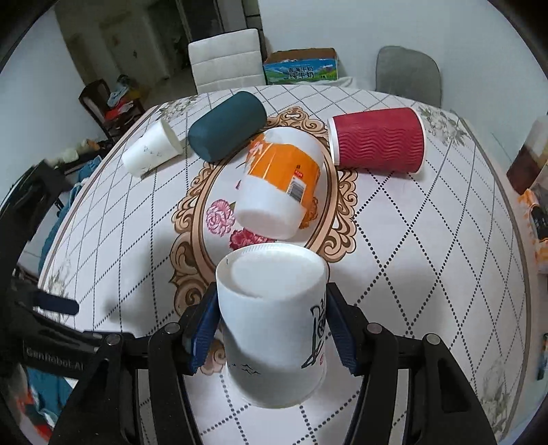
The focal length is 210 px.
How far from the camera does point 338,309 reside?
0.280ft

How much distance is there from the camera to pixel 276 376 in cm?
8.1

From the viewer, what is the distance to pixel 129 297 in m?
0.20

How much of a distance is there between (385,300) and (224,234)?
18.4 centimetres

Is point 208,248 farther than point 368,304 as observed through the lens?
Yes

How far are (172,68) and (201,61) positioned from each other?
13.133 feet

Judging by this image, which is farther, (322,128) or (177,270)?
(322,128)

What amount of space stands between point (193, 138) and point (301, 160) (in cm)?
15.8

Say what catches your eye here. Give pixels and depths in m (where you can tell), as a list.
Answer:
- orange-and-white cup (281, 180): 0.178 m
- dark teal cup (226, 126): 0.256 m
- small white cup (151, 151): 0.278 m
- patterned tablecloth (427, 239): 0.201 m
- white paper cup (274, 328): 0.076 m
- red ribbed cup (377, 140)

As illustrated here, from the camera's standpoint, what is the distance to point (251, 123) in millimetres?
280

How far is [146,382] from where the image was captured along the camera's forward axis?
14.4 centimetres

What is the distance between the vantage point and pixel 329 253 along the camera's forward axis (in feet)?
0.68

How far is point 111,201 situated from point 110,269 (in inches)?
6.04

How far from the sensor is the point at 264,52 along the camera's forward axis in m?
0.81

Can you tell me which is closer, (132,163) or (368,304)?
(368,304)

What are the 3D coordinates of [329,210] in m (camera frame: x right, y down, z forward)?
(0.065, -0.025, 0.233)

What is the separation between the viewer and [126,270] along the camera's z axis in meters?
0.23

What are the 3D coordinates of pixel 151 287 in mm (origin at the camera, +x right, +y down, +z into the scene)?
(-139, 63, 209)
